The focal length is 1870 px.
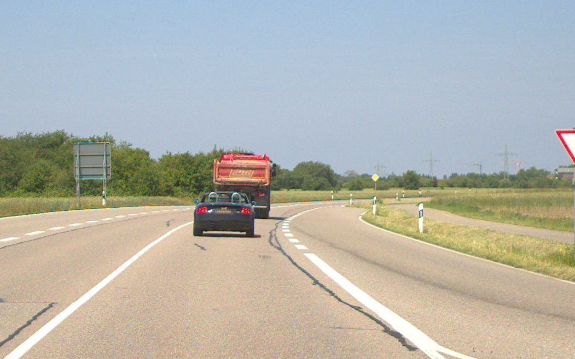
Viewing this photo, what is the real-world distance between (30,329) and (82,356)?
261 centimetres

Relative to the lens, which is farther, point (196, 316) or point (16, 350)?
point (196, 316)

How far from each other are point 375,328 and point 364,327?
0.17 metres

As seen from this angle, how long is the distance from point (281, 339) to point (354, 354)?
4.99 feet

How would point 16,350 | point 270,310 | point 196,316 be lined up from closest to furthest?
point 16,350 → point 196,316 → point 270,310

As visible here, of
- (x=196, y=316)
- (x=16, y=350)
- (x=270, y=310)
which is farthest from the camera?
(x=270, y=310)

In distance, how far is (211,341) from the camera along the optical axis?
57.6 feet

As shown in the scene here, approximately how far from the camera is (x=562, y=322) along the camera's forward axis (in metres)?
21.4

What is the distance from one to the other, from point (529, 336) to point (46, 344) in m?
5.24

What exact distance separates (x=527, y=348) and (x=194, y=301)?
6896 mm

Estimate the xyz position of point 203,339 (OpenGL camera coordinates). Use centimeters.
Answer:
(-80, -151, -1788)

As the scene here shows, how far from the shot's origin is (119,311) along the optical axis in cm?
2143

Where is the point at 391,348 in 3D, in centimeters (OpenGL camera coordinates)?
(96, -155, -1729)

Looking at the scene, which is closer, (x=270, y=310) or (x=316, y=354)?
(x=316, y=354)

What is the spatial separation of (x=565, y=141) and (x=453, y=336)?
22.0 meters

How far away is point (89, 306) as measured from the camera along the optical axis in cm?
2227

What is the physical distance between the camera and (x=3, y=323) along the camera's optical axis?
19.1 m

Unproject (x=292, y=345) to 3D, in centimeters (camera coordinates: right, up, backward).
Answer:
(5, -152, -1718)

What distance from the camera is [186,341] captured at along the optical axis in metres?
17.4

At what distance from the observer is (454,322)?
68.6ft

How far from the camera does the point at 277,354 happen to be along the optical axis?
1632cm

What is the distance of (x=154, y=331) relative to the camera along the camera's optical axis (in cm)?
1871
